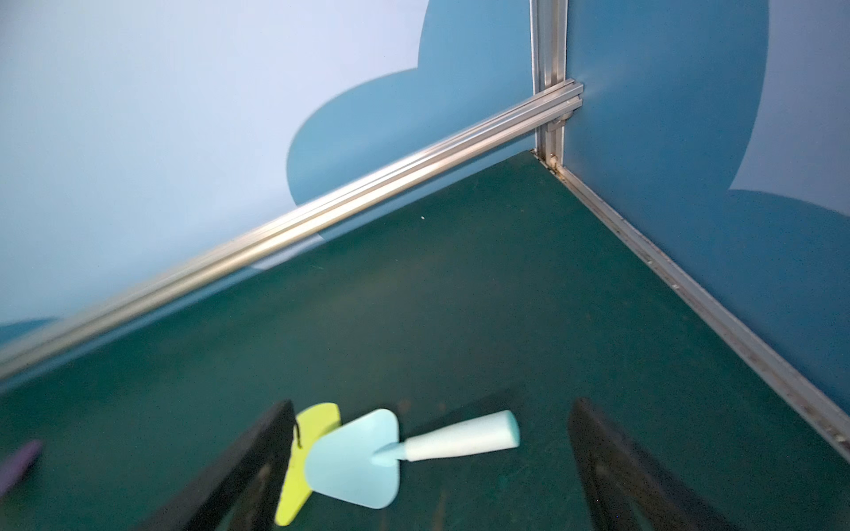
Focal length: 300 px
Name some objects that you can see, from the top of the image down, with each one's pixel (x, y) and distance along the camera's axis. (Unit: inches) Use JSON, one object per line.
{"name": "yellow plastic object", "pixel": [314, 422], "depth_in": 12.6}
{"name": "light blue toy trowel", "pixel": [357, 462], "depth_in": 11.1}

